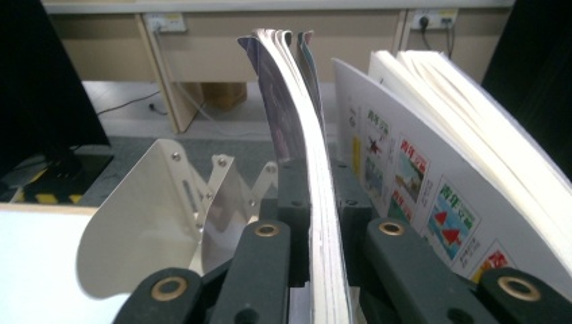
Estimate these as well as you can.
Q1. Tell me how far it is between the point at [542, 207] and the white cover near [431, 196]. In cm, please.
A1. ~4.7 centimetres

Q2. Identify whichever of the point at [501, 142] and the point at [35, 193] lies farther from the camera.
A2. the point at [35, 193]

